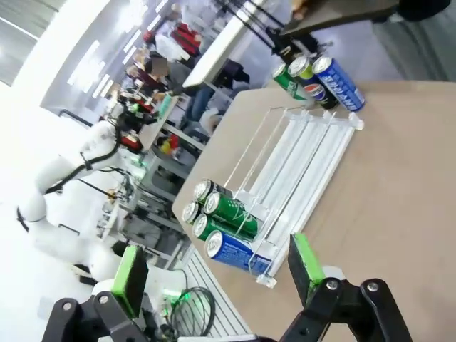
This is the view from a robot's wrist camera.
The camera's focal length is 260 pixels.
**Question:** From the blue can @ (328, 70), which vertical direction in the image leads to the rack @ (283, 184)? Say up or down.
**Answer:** down

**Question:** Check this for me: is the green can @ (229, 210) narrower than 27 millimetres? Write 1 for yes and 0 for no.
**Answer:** 0

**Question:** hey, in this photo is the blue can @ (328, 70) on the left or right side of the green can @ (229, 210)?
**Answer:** right

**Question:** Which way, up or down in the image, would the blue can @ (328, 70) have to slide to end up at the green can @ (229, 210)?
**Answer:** down

